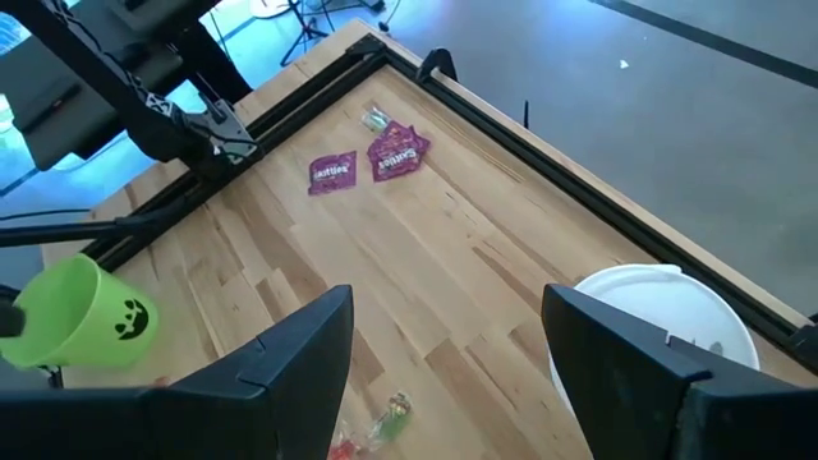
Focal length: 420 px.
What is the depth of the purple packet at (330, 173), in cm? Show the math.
Actual size ~ 7.9 cm
Edges: (310, 177), (356, 169)
Size in pixels = sqrt((356 - 310)**2 + (177 - 169)**2) = 47 px
Distance = focal length * actual size / size in pixels = 420 * 7.9 / 47 = 70.6 cm
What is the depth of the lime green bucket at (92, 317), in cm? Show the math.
Actual size ~ 14.3 cm
Edges: (77, 256), (79, 363)
Size in pixels = sqrt((79 - 77)**2 + (363 - 256)**2) = 107 px
Distance = focal length * actual size / size in pixels = 420 * 14.3 / 107 = 56.1 cm
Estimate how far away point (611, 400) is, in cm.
7.6
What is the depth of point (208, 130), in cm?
67.4
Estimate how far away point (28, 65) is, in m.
1.007
